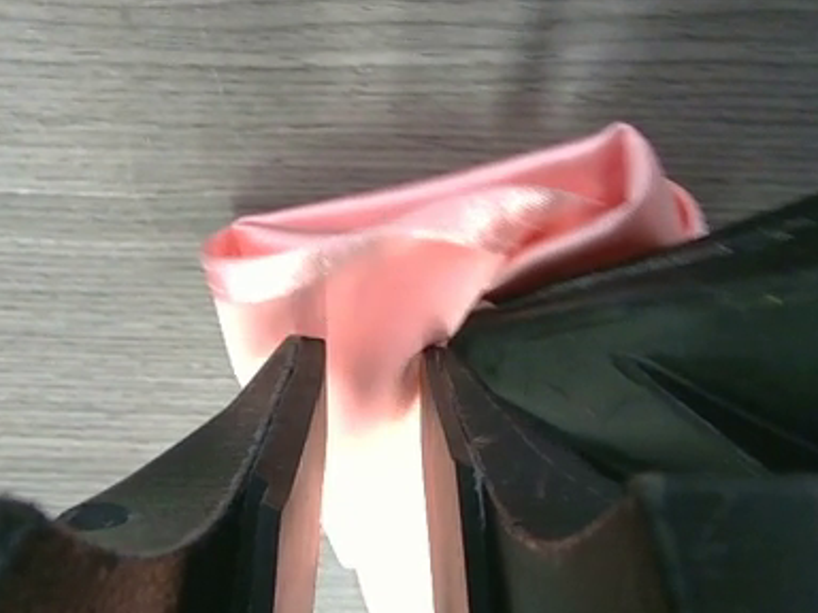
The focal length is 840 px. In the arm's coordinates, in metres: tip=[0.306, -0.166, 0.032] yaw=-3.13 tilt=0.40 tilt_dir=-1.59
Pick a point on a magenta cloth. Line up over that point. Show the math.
Magenta cloth: pixel (375, 275)
Spot straight below the gripper: (371, 358)
Gap right in the picture ≈ 0.001 m
Gap up in the picture ≈ 0.017 m
Picture right, in the arm's axes = (cos(yaw), sin(yaw)) = (cos(-3.13), sin(-3.13)) = (-1.000, -0.012)
Picture up, in the arm's axes = (-sin(yaw), cos(yaw)) = (0.012, -1.000)
Move = gap right × picture right + gap up × picture up = 0.001 × (-1.000, -0.012) + 0.017 × (0.012, -1.000) = (-0.001, -0.017) m
Goal = tip + move = (0.306, -0.166) + (-0.001, -0.017) = (0.305, -0.183) m
Length of the move = √((-0.001)² + (-0.017)²) = 0.017 m
Lined up before the move (within 0.02 m)? 0.017 < 0.02, so yes
